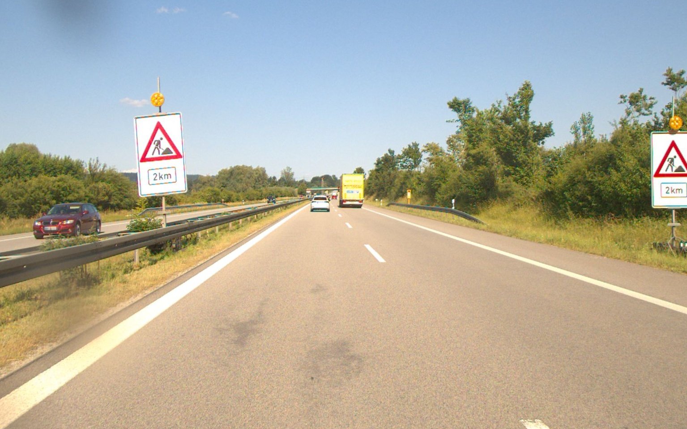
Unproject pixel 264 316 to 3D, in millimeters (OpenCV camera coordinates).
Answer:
(-989, 1210, 9068)

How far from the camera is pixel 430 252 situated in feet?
63.8

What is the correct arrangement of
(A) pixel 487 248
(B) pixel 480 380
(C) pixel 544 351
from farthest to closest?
(A) pixel 487 248 > (C) pixel 544 351 > (B) pixel 480 380

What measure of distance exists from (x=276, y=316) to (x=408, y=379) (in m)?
3.26

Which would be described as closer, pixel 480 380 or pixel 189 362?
pixel 480 380

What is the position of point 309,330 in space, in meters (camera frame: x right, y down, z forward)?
(-0.38, 1.24, 8.17)

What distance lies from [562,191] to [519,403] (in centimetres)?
3280

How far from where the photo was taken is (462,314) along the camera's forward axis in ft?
30.5

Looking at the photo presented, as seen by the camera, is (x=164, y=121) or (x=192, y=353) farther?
(x=164, y=121)

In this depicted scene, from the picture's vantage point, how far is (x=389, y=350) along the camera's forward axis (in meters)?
7.13

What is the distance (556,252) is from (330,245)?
652 cm

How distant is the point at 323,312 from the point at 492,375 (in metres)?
3.57

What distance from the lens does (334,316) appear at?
359 inches

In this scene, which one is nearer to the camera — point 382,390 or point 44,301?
point 382,390

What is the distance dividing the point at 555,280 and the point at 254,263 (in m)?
6.39

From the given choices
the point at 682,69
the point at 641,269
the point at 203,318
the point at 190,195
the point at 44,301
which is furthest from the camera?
the point at 682,69

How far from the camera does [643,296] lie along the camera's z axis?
36.8 feet

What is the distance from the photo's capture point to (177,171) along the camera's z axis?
1855cm

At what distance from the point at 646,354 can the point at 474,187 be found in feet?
163

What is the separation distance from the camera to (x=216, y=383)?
5.83 m

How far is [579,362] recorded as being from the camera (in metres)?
6.82

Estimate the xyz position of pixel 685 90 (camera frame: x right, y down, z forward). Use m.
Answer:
(14.81, -5.13, 31.30)

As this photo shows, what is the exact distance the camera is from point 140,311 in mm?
9330
